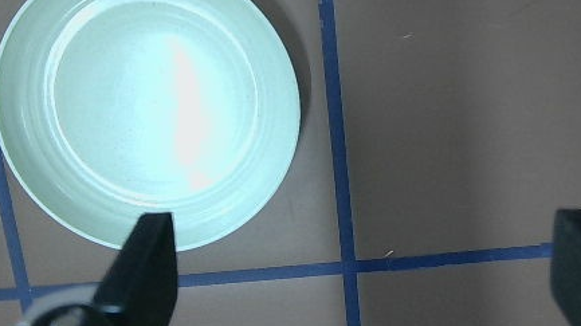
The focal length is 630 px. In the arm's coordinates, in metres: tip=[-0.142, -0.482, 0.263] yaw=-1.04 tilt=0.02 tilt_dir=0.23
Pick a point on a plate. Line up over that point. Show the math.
Plate: pixel (144, 90)
Spot straight below the gripper: (342, 54)
Gap right in the image ≈ -0.133 m
Gap up in the image ≈ -0.021 m
Image right, in the arm's axes = (cos(yaw), sin(yaw)) = (cos(-1.04), sin(-1.04)) = (0.506, -0.862)
Image up, in the arm's axes = (-sin(yaw), cos(yaw)) = (0.862, 0.506)
Move = gap right * image right + gap up * image up = -0.133 * (0.506, -0.862) + (-0.021) * (0.862, 0.506) = (-0.085, 0.104) m
Target = tip + move = (-0.142, -0.482) + (-0.085, 0.104) = (-0.227, -0.378) m
Distance to move = sqrt((-0.085)^2 + 0.104^2) = 0.134 m
Already lined up (within 0.02 m)? 0.134 >= 0.02, so no
